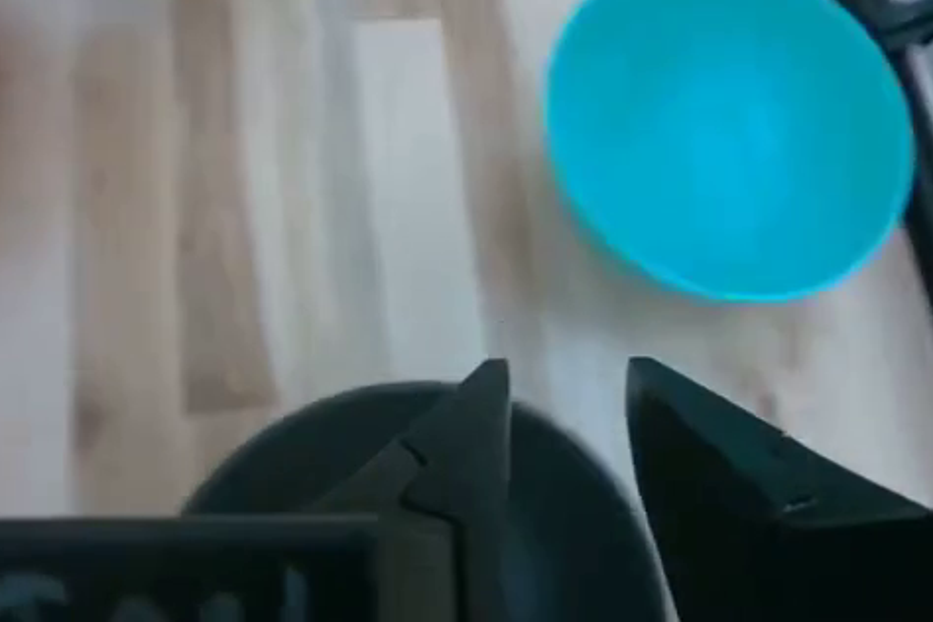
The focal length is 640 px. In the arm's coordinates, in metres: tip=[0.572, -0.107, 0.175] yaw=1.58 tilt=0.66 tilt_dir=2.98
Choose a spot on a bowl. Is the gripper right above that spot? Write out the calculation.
Bowl: at (729, 113)
Spot straight below the gripper: (477, 427)
Gap right in the image: about 0.116 m
Gap up in the image: about 0.145 m
Image right, in the arm's axes = (cos(yaw), sin(yaw)) = (cos(1.58), sin(1.58)) = (-0.009, 1.000)
Image up, in the arm's axes = (-sin(yaw), cos(yaw)) = (-1.000, -0.009)
Move = gap right * image right + gap up * image up = 0.116 * (-0.009, 1.000) + 0.145 * (-1.000, -0.009) = (-0.146, 0.115) m
New position = tip + move = (0.572, -0.107) + (-0.146, 0.115) = (0.426, 0.008) m
Distance to move = sqrt((-0.146)^2 + 0.115^2) = 0.186 m
Lined up (within 0.02 m)? 0.186 >= 0.02, so no
